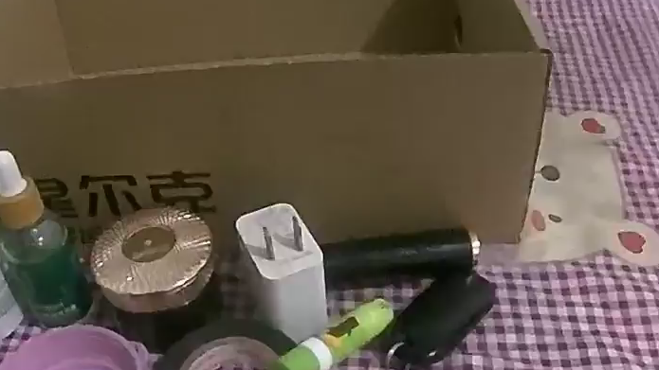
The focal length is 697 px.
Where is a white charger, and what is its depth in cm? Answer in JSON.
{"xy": [283, 274], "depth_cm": 24.9}
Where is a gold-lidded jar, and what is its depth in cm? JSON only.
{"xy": [153, 265], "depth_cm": 26.8}
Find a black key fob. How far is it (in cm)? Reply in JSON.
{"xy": [440, 321], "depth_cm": 26.0}
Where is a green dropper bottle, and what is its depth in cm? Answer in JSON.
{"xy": [36, 255], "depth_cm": 26.9}
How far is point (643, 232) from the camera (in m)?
0.313
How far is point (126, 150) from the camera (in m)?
0.287
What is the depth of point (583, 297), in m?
0.287
